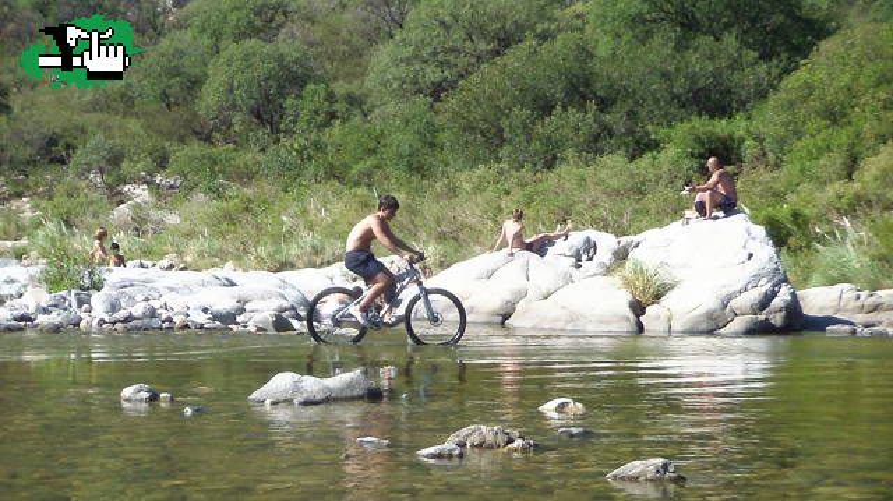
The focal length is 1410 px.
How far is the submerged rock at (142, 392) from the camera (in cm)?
1253.1
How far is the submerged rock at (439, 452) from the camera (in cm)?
921.9
